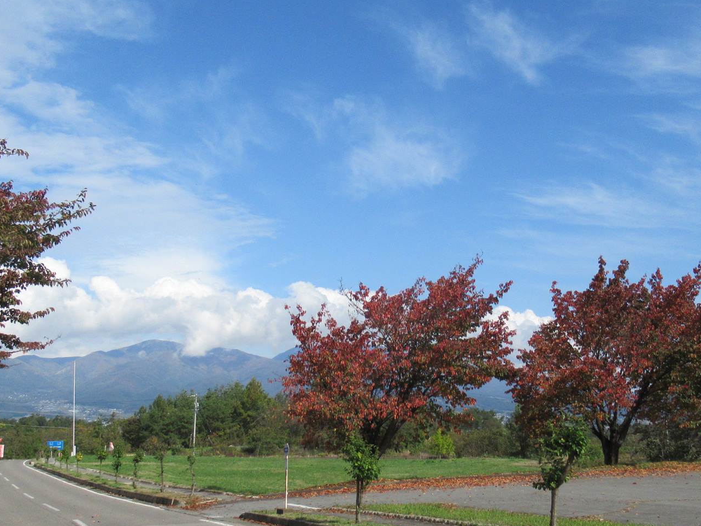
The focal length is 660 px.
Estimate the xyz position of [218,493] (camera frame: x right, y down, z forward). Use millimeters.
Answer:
(-4544, 8004, 22629)

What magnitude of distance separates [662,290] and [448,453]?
30003mm

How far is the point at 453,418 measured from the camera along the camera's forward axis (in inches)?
970

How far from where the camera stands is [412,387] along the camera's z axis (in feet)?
80.7

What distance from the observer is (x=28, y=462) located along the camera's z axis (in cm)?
6932

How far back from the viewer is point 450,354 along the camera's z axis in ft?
76.5

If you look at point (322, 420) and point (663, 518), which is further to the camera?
point (322, 420)

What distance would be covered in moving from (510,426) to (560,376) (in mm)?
27564

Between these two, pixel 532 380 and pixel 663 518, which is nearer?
pixel 663 518

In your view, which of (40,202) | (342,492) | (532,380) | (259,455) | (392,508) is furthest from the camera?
(259,455)

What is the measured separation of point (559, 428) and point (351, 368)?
45.3 feet

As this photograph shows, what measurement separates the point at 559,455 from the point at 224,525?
8.69 m

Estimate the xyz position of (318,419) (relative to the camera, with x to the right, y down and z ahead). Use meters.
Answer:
(-1.06, 5.41, 22.41)

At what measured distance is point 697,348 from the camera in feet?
86.4

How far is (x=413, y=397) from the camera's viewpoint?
2336 centimetres

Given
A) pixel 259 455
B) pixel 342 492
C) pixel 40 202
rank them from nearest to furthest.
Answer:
pixel 40 202, pixel 342 492, pixel 259 455

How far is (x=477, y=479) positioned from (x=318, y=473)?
11502 mm

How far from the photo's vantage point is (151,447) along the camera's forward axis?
124ft

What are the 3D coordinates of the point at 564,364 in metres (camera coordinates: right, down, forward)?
(8.64, 4.11, 25.78)

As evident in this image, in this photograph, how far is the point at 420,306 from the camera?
2441 cm

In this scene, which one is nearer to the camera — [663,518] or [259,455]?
[663,518]

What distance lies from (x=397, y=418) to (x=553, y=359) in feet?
23.4

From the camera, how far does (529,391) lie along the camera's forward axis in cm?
2595
